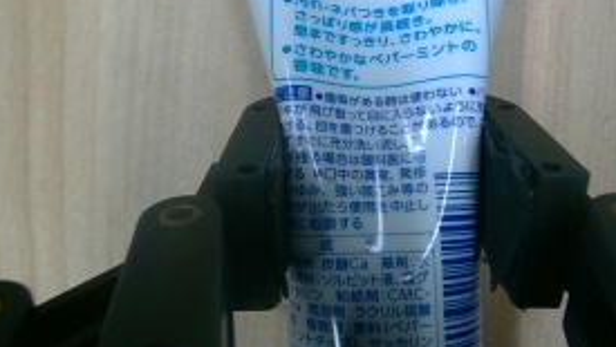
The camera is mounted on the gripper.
<question>Estimate the distance from the camera to pixel [119, 296]. No need to be exact. Say it as you would aloud.</question>
<answer>Sixty-one millimetres</answer>
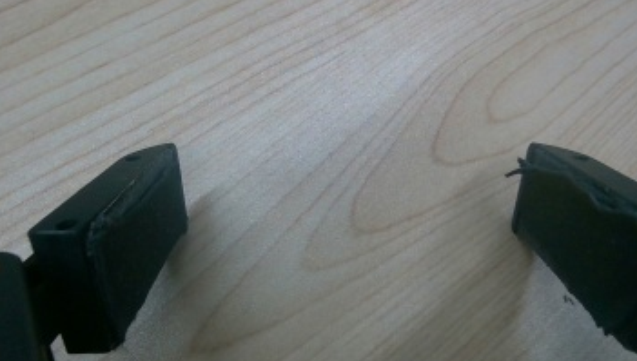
<question>Estimate the distance from the camera to pixel [211, 245]. No need to be exact. Say it as you would aloud.</question>
<answer>Ninety-nine millimetres</answer>
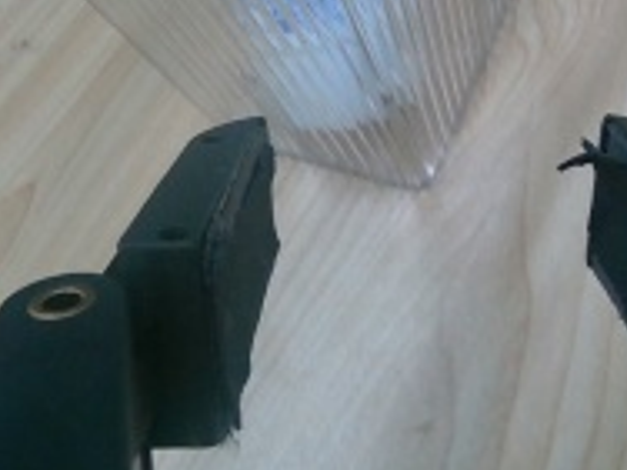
<question>Estimate the distance from the camera to pixel [201, 31]. No need to be exact. Say it as you would aloud.</question>
<answer>One hundred sixty-six millimetres</answer>
